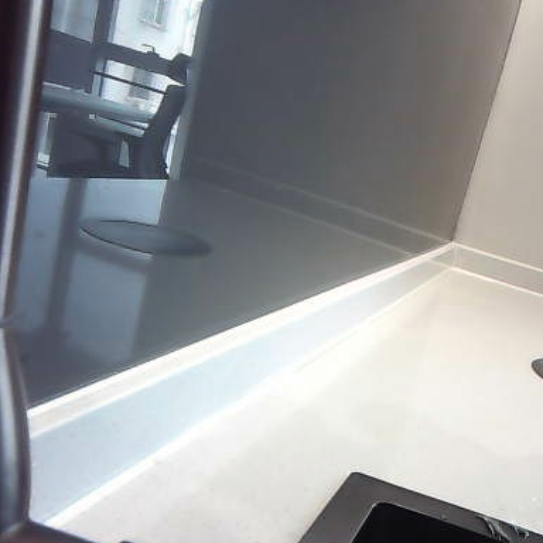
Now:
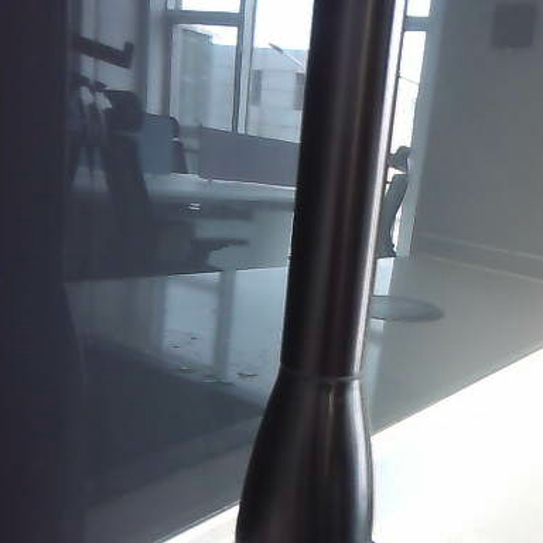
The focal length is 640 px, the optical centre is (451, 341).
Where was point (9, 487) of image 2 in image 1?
out of view
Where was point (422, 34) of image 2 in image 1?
out of view
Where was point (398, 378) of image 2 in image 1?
[129, 320]
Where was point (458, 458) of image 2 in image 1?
[206, 410]
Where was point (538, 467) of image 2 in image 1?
[294, 419]
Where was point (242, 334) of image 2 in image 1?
out of view
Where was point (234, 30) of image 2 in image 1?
out of view
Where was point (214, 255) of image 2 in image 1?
out of view
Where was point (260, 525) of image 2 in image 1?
out of view
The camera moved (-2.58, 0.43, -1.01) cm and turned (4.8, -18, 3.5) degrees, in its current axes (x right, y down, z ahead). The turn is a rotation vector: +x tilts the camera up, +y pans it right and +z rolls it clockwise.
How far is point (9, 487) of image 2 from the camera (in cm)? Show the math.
Same point in image 1: out of view, so can't triangulate
Estimated depth ~ 20.2 cm
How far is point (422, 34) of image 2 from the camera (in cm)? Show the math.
Same point in image 1: out of view, so can't triangulate
Estimated depth ~ 36.3 cm
